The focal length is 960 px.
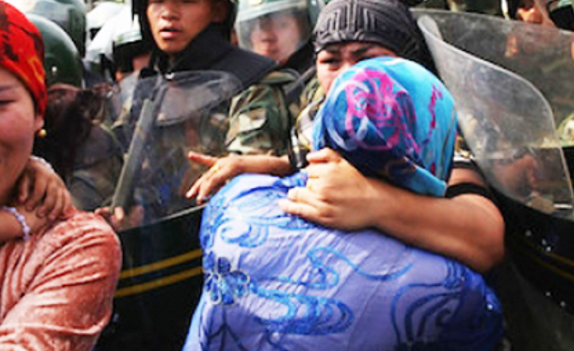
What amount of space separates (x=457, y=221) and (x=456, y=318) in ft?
0.73

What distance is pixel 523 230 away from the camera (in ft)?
8.00

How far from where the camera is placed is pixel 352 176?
2.06m

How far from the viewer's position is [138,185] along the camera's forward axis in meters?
2.91

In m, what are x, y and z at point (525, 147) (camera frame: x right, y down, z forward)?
(0.60, -0.07, 2.42)

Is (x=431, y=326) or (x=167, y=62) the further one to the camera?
(x=167, y=62)

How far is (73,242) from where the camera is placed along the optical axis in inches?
76.9

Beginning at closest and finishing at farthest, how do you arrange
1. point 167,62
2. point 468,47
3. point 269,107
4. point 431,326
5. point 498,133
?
point 431,326 < point 498,133 < point 468,47 < point 269,107 < point 167,62

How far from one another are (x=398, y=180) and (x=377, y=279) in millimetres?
236

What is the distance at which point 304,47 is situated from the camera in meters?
4.98

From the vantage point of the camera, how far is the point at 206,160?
9.54 ft

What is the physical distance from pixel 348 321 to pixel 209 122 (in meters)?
1.22

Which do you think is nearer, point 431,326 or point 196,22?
point 431,326

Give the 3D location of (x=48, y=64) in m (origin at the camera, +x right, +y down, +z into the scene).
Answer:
(-1.03, -0.48, 4.18)

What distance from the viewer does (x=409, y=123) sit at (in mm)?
2042

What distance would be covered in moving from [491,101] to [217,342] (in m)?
0.96

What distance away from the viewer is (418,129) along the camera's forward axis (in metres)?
2.07

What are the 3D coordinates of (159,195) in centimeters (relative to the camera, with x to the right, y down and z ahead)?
(-39, 6, 290)

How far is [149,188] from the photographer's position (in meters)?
2.90

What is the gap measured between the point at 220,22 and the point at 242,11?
0.92 metres

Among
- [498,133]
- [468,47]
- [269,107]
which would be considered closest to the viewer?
[498,133]

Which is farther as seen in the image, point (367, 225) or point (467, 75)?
point (467, 75)

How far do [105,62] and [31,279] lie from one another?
17.0 ft
